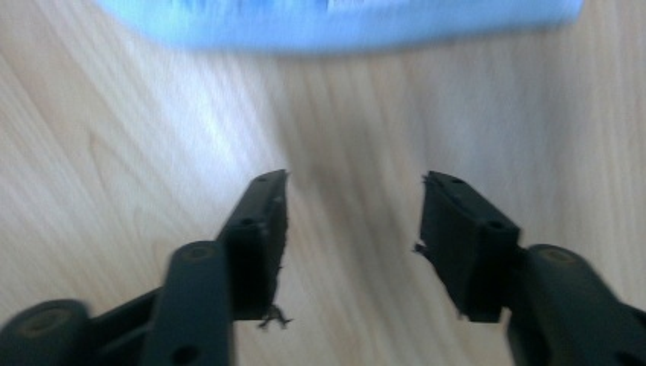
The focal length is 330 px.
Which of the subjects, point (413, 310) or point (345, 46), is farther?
point (413, 310)

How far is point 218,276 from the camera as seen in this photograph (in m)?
0.062

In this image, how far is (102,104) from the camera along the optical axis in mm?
116

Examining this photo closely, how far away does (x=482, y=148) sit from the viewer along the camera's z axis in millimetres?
126

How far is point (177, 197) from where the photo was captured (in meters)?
0.130

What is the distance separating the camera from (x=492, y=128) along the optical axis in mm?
123

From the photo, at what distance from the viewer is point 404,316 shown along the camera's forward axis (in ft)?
0.505

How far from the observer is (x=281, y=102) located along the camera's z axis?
11.8 centimetres

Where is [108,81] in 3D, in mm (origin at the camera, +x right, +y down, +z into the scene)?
(-74, -35, 114)

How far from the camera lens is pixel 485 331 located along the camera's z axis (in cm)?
15.9

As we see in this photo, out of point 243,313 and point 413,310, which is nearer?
point 243,313

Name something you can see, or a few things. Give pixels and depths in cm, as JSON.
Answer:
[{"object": "cloth", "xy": [343, 19], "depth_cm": 10.8}]

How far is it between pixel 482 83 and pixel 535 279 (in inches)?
3.09

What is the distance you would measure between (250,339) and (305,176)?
0.086 metres

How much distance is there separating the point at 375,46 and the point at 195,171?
0.261ft

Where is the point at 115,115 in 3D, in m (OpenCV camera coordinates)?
(-0.074, -0.024, 0.118)

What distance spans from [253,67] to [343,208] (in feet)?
0.204

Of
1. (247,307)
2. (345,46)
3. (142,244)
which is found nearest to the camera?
(247,307)
